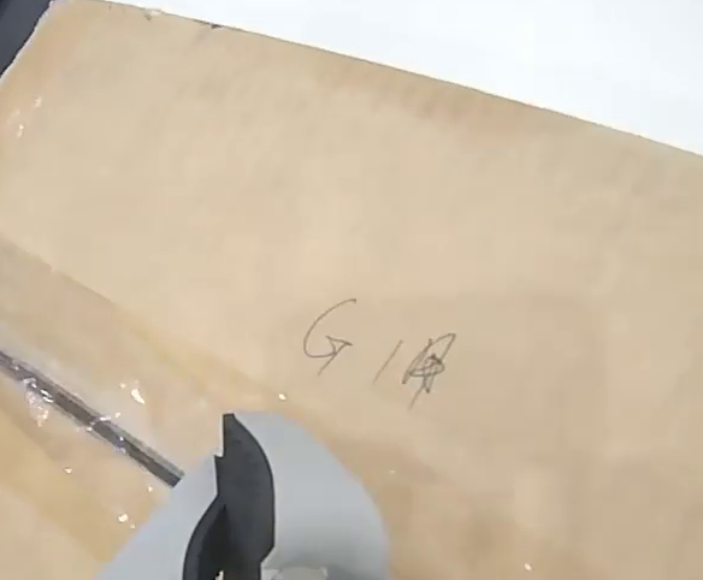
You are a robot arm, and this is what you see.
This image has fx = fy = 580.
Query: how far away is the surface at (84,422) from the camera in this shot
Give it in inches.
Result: approximately 5.8 in
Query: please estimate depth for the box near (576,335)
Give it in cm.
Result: approximately 13.5 cm
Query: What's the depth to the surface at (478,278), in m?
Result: approximately 0.144 m
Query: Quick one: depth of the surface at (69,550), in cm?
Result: approximately 13.9 cm
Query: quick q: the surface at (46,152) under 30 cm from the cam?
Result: yes
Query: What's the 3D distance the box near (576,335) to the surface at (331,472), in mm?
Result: approximately 67 mm
